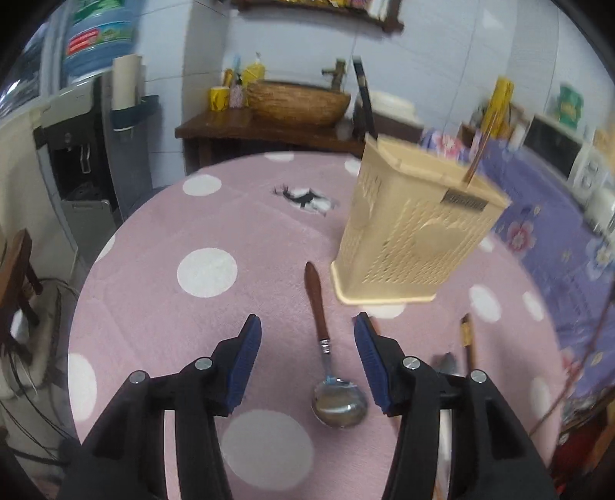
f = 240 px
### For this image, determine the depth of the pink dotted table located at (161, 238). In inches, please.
10.3in

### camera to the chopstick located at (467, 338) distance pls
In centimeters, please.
22.5cm

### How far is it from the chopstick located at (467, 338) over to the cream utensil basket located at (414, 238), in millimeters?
159mm

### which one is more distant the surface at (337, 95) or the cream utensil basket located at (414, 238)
the surface at (337, 95)

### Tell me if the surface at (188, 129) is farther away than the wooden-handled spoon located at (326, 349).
yes

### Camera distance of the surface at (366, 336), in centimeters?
9.8cm

